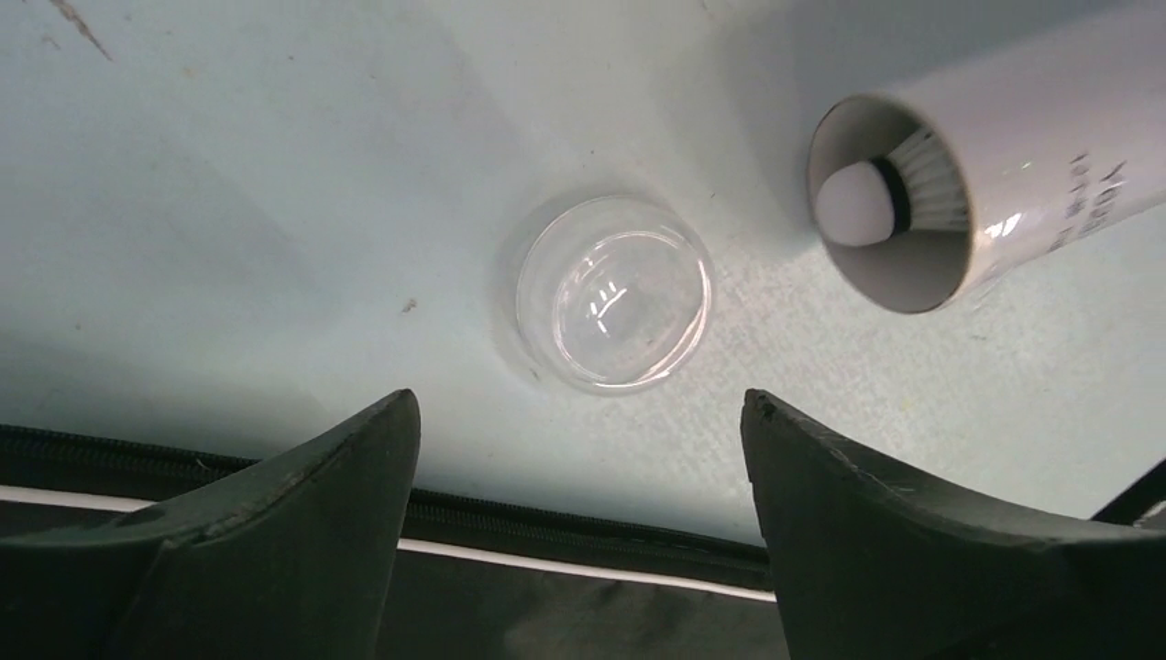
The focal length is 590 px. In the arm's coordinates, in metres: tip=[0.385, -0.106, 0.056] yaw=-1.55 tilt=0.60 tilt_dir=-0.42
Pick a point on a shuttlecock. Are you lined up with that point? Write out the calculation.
Shuttlecock: pixel (893, 195)
Going straight down, the gripper lands at: (541, 340)
Error right in the picture ~ 0.102 m
Error up in the picture ~ 0.046 m
Picture right, in the arm's axes = (cos(yaw), sin(yaw)) = (cos(-1.55), sin(-1.55)) = (0.021, -1.000)
Picture up, in the arm's axes = (-sin(yaw), cos(yaw)) = (1.000, 0.021)
Move = error right * picture right + error up * picture up = 0.102 * (0.021, -1.000) + 0.046 * (1.000, 0.021) = (0.048, -0.101) m
Target = tip + move = (0.385, -0.106) + (0.048, -0.101) = (0.433, -0.207) m
Distance to move = sqrt(0.048**2 + (-0.101)**2) = 0.112 m
Lined up (within 0.02 m)? 0.112 >= 0.02, so no
